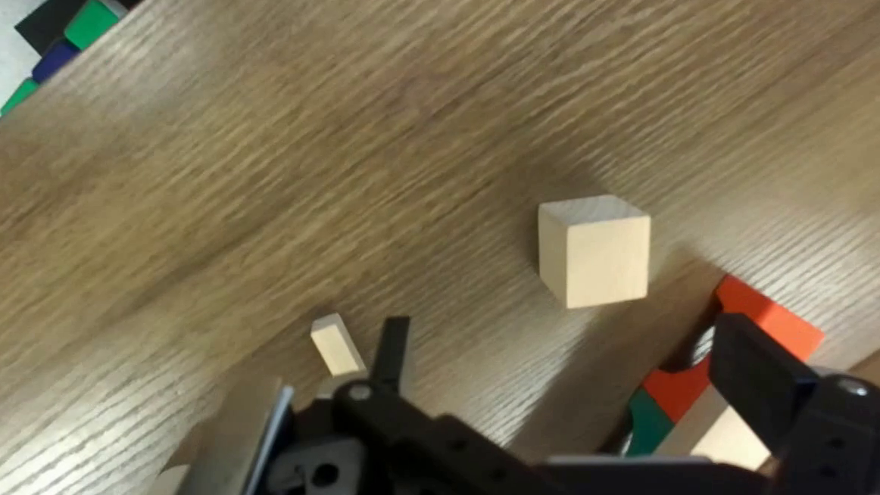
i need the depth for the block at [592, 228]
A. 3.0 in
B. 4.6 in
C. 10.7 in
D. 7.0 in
D. 7.0 in
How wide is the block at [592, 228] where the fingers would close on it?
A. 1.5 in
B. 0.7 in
A. 1.5 in
